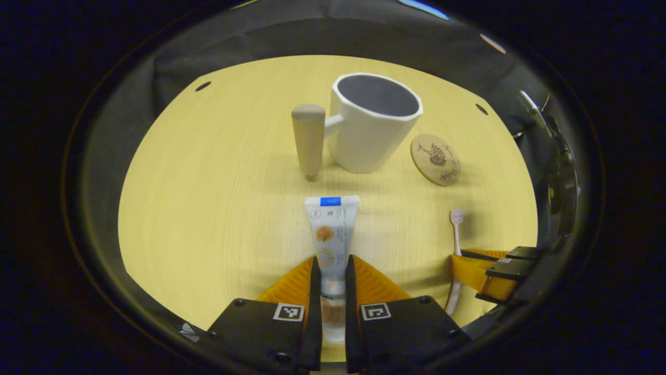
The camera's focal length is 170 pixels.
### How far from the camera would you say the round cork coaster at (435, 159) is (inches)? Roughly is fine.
9 inches

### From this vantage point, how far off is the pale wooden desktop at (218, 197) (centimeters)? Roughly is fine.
19 centimeters

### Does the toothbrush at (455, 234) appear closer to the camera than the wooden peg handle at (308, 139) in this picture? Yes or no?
No

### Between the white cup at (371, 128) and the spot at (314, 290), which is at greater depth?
The white cup at (371, 128)

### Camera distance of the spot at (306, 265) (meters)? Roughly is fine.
0.13 meters

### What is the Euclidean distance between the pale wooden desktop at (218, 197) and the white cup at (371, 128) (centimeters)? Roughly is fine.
21 centimeters

